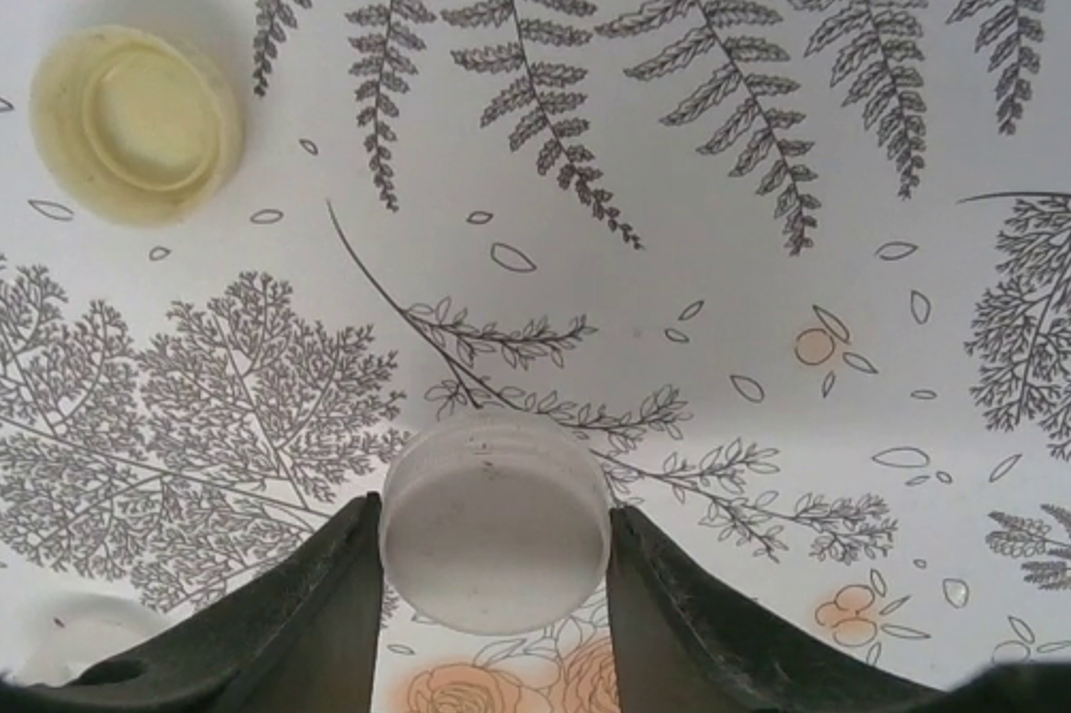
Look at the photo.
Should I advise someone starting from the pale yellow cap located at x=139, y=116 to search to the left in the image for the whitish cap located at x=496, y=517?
no
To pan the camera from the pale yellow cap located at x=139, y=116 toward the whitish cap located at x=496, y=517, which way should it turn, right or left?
right
